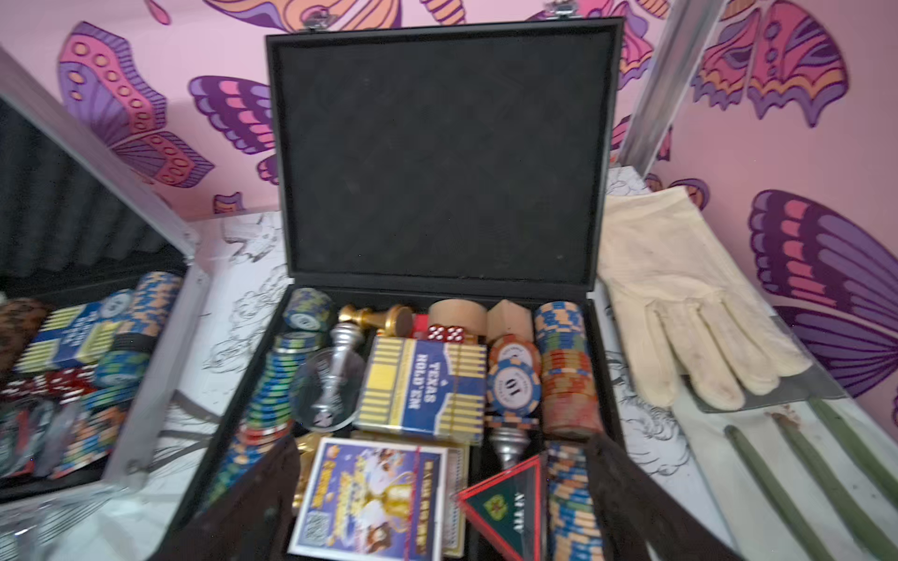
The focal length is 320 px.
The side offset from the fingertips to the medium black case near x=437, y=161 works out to 0.6 cm to the left.
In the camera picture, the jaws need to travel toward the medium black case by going up.
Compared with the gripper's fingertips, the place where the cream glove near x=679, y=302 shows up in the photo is higher.
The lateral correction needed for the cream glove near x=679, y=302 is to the right.
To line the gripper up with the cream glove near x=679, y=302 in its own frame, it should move 21.5 cm to the right and 6.0 cm down.
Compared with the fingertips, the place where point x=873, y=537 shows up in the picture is lower.
